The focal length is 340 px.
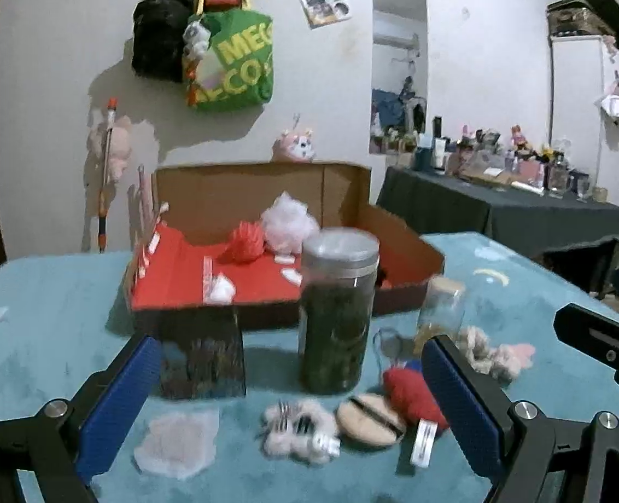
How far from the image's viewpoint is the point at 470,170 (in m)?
1.306

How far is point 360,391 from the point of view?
0.898 feet

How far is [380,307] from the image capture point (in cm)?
37.8

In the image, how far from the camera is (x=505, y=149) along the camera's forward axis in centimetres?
147.3

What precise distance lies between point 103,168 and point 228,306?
1.125m

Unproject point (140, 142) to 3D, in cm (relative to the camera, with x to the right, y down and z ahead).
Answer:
(-66.8, -43.4, 117.1)

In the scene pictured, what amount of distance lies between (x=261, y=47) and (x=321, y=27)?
0.342 metres

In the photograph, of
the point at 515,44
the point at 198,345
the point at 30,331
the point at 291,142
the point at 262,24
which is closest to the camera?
the point at 198,345

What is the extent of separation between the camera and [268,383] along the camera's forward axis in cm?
27.7

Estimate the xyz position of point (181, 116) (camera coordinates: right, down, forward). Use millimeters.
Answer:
(-495, -529, 1180)

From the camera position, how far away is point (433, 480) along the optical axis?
183mm

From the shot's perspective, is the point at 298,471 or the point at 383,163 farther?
the point at 383,163

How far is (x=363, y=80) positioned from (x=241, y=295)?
1241 millimetres

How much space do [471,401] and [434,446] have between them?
18.1 cm

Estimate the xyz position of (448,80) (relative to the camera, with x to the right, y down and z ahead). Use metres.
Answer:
(0.694, -0.828, 1.402)

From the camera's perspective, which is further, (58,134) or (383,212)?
(58,134)

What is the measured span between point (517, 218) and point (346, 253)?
0.954 metres

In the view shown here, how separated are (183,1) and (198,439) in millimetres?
1350

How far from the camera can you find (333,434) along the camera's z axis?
0.214 meters

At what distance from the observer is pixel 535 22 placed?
4.564 feet

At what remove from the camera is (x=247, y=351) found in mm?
315

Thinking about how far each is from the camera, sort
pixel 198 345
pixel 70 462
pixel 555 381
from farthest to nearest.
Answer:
pixel 555 381, pixel 198 345, pixel 70 462

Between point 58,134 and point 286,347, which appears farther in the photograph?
point 58,134
